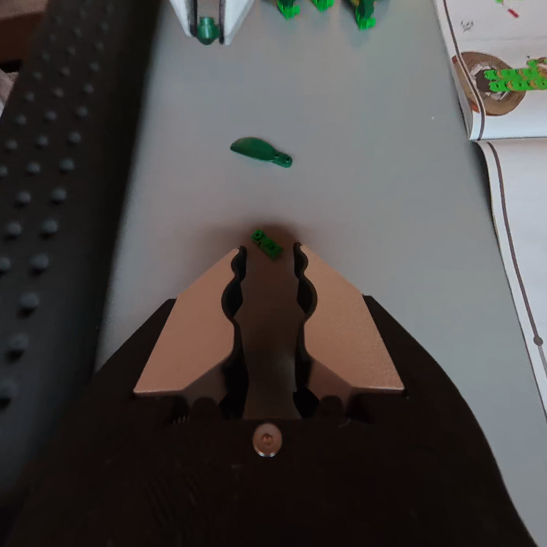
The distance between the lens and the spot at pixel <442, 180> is 7 inches.
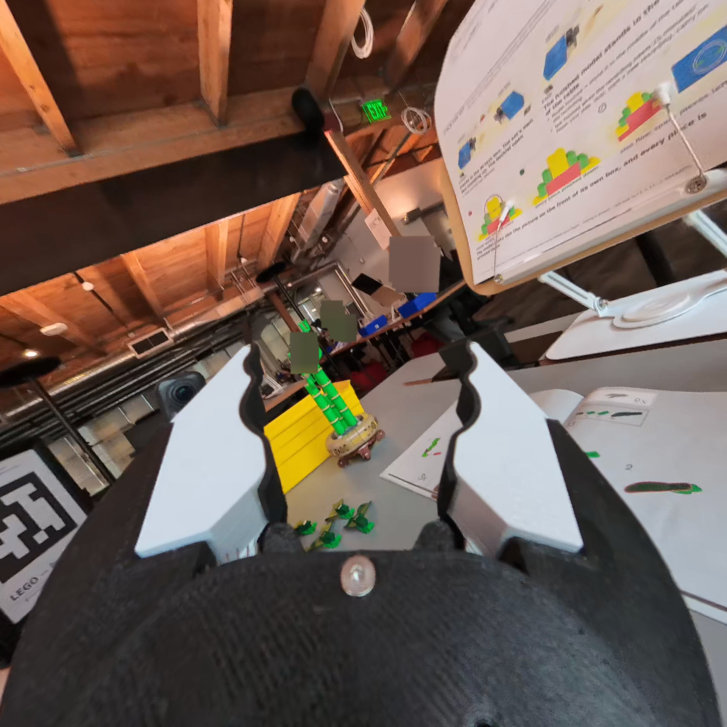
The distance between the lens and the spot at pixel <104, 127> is 100 inches.
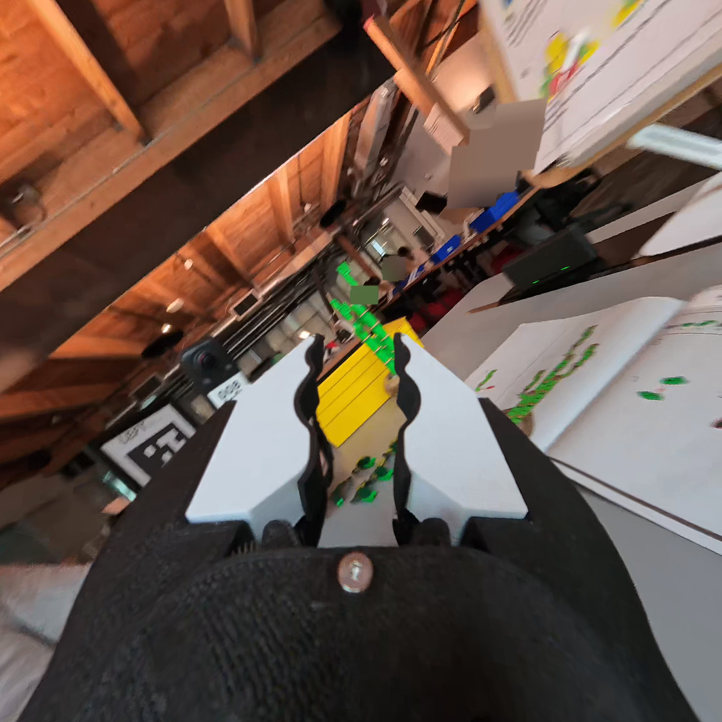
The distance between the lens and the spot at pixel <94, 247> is 102 inches.
